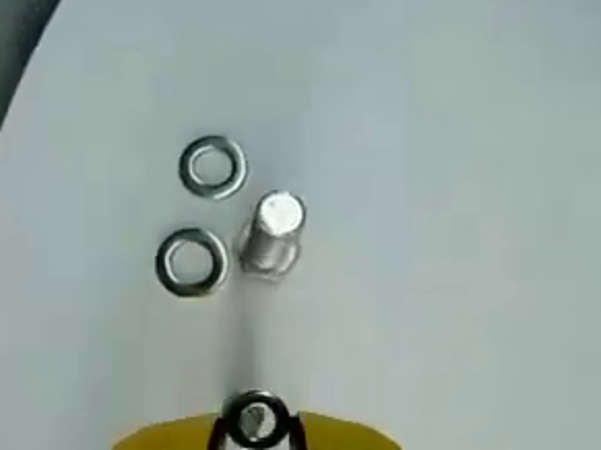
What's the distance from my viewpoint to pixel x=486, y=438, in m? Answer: about 0.215 metres
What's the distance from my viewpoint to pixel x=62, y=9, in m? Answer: about 0.249 metres
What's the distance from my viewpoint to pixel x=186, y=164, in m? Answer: about 0.227 metres
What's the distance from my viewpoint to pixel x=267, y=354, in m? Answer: about 0.210 metres
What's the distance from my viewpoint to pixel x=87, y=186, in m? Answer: about 0.218 metres
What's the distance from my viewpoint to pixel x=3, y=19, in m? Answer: about 0.235 metres
